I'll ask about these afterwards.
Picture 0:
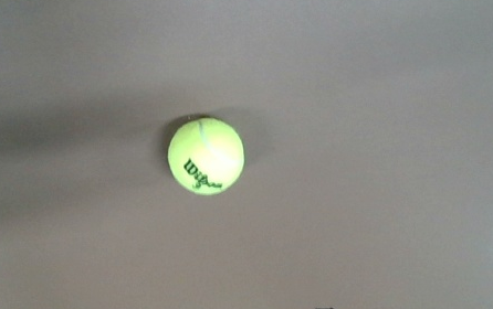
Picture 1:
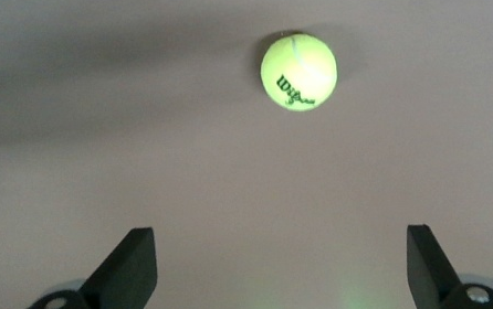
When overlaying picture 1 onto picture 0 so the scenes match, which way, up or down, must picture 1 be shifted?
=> down
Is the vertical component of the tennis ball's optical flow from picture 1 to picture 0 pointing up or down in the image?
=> down
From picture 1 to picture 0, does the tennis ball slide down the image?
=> yes
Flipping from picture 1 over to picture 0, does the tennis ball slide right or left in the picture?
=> left
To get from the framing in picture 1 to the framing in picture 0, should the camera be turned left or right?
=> right
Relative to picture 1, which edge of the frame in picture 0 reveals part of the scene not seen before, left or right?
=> right
